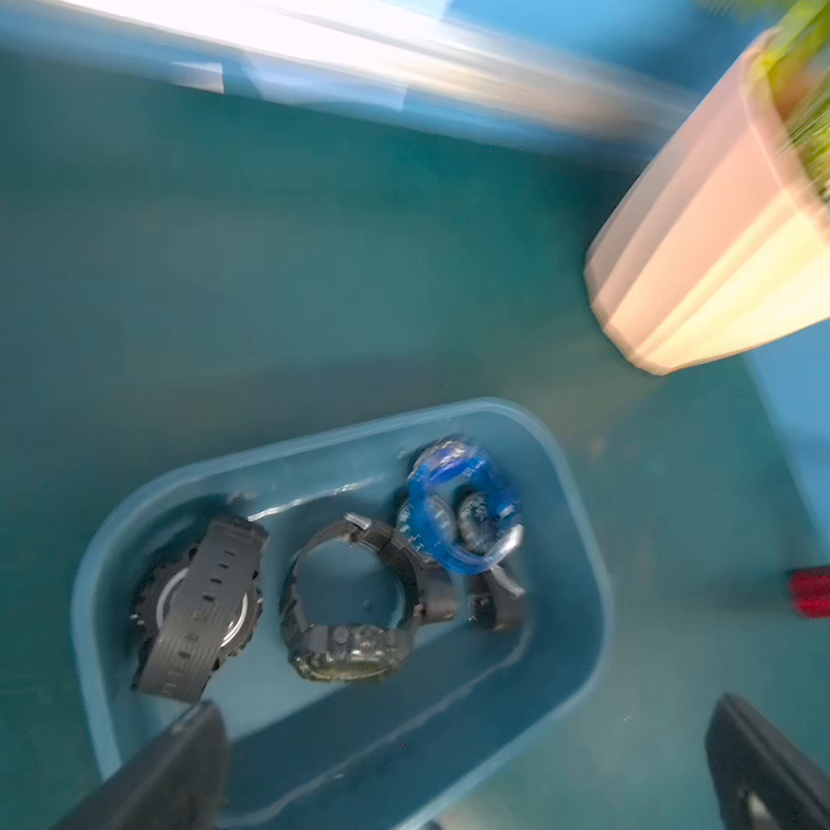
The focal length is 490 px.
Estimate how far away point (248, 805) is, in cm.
22.6
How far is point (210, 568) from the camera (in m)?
0.192
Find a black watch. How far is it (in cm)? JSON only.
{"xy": [337, 652], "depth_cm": 22.0}
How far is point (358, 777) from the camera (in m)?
0.248
